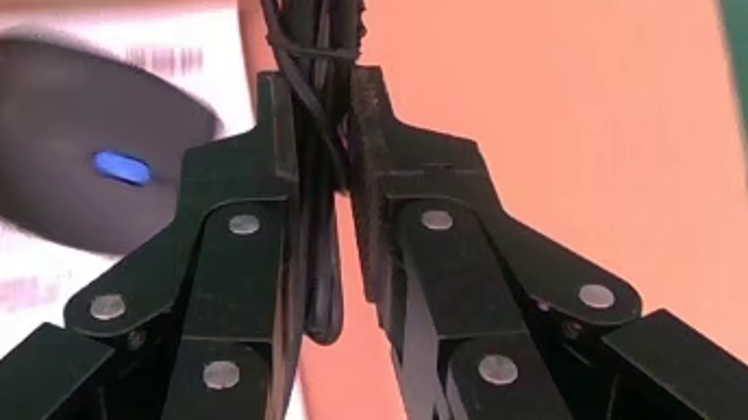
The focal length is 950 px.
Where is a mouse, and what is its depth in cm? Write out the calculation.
Position in the image: (68, 131)
Opposite edges: (21, 226), (106, 57)
Span in pixels = √((106 − 21)² + (226 − 57)²) = 189 px
Actual span ≈ 6.4 cm
Depth = focal length × actual span ÷ span in pixels = 950 × 6.4 ÷ 189 = 32.2 cm
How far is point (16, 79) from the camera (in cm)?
31.5
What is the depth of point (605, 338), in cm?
9.5
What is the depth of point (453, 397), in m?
0.087
